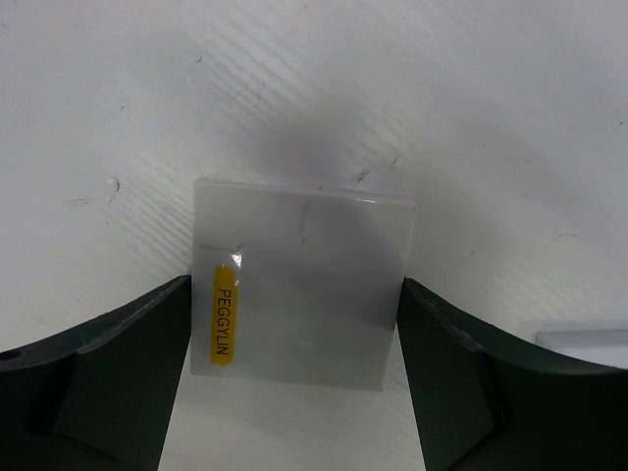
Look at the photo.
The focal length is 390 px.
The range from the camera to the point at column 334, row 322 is 5.5 inches.
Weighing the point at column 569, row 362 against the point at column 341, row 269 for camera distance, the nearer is the point at column 569, row 362.
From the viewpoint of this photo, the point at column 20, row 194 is 5.5 inches away.
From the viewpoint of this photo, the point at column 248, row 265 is 5.3 inches away.
